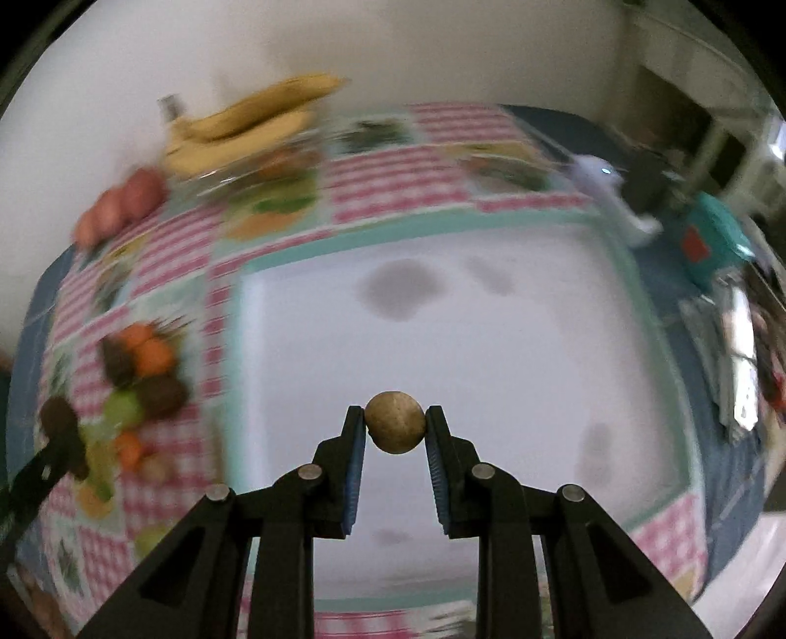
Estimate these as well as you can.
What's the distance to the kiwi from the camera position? 10.2 cm.
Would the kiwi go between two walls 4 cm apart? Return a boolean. True
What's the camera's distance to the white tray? 19.6 cm.
